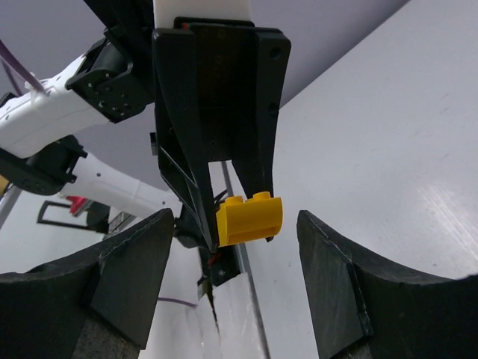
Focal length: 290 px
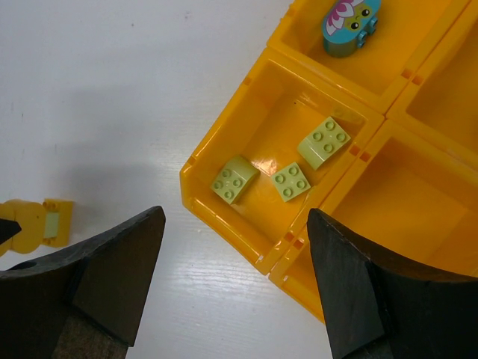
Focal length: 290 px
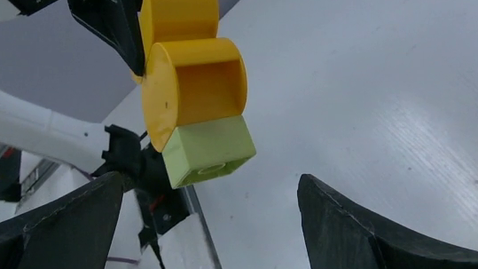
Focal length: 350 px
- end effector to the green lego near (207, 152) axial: 0.6 centimeters
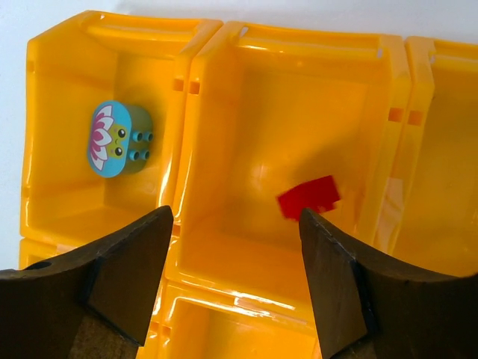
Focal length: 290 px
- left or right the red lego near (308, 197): right
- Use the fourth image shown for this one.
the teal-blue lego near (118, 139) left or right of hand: left
